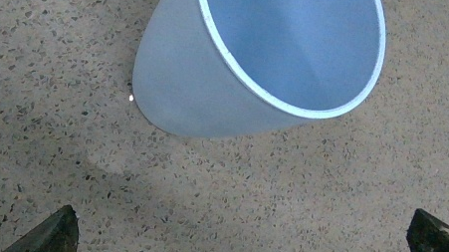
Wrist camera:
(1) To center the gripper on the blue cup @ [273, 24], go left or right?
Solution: right
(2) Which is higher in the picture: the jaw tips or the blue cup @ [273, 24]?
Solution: the blue cup @ [273, 24]
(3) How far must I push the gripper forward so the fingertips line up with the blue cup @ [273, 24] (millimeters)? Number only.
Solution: 111
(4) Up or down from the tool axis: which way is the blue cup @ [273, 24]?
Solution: up
